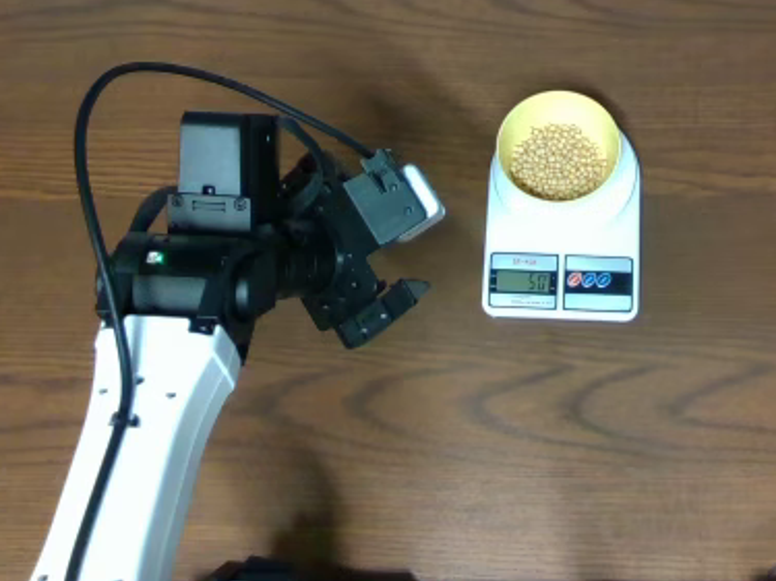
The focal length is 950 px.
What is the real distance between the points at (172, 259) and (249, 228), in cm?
6.0
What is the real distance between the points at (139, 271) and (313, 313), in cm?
19.1
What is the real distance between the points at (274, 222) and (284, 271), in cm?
3.7
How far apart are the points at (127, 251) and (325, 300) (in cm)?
18.5
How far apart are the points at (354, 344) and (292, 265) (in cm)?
10.2
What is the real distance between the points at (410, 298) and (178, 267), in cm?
20.2
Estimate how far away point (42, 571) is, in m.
0.42
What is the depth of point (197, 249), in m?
0.52
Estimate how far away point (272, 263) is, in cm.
56.2
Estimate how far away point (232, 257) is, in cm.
51.2
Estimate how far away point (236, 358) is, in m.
0.53
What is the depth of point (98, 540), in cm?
42.8
